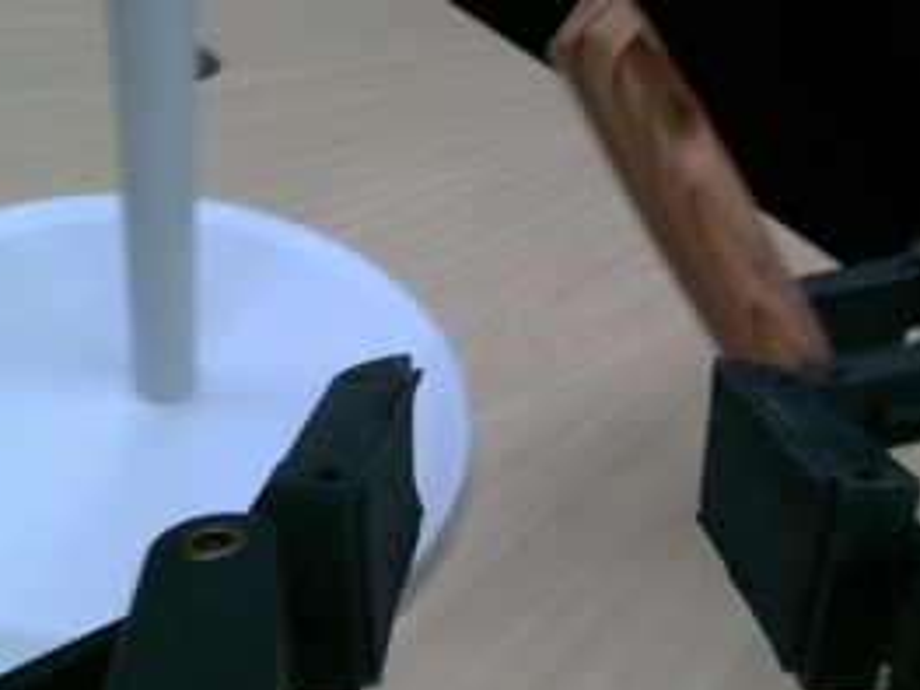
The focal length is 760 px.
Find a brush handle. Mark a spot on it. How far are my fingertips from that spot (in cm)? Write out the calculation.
Where the fingertips would meet: pixel (578, 470), depth ≈ 11.4 cm
Brush handle: pixel (610, 54), depth ≈ 13.8 cm
Forward = object depth - fingertip depth = 13.8 - 11.4 = 2.4 cm
Right of the fingertips ≈ 0.8 cm
Down from the fingertips ≈ -7.4 cm
Distance = √(forward² + right² + down²) = √(2.4² + 0.8² + (-7.4)²) = 7.8 cm
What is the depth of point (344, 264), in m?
0.32
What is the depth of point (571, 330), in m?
0.35
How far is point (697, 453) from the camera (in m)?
0.32
